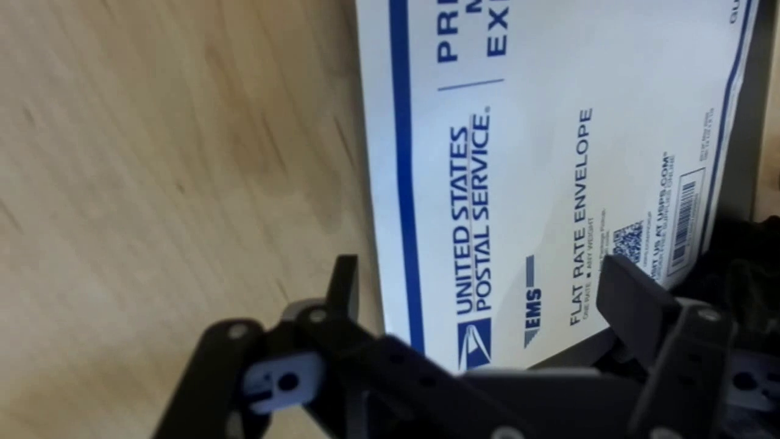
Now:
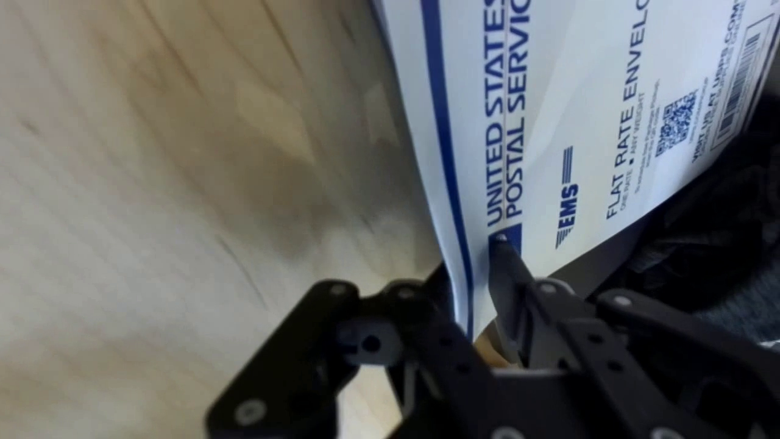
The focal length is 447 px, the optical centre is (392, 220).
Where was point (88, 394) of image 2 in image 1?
[149, 405]
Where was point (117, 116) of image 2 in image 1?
[222, 201]
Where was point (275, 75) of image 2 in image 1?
[326, 183]
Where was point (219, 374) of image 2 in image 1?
hidden
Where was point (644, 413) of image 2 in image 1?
on the gripper
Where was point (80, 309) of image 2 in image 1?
[164, 333]
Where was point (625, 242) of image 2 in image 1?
[595, 341]
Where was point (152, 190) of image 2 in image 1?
[231, 252]
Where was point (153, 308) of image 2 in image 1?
hidden
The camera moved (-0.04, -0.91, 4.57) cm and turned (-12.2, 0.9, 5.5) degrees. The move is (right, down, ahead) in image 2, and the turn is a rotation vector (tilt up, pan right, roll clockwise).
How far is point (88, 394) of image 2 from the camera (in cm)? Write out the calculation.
Match in image 1: (149, 405)
Lens distortion: small
Without the rotation = (149, 405) rotated by (12.2, -0.9, -5.5) degrees = (170, 323)
Parallax in x = 170 − 88 = 82 px
Pixels from centre = 170 − 392 = -222 px
Depth = (focal length × move right − pixels from centre × move ahead) / parallax = (447 × (-0.04) − (-222) × 4.57) / 82 = (-17.88 − (-1014.54)) / 82 = 996.66 / 82 = 12.2 cm
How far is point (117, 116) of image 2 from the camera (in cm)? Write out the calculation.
Match in image 1: (222, 201)
Lens distortion: small
Without the rotation = (222, 201) rotated by (12.2, -0.9, -5.5) degrees = (203, 121)
Parallax in x = 203 − 117 = 86 px
Pixels from centre = 203 − 392 = -189 px
Depth = (focal length × move right − pixels from centre × move ahead) / parallax = (447 × (-0.04) − (-189) × 4.57) / 86 = (-17.88 − (-863.73)) / 86 = 845.85 / 86 = 9.8 cm
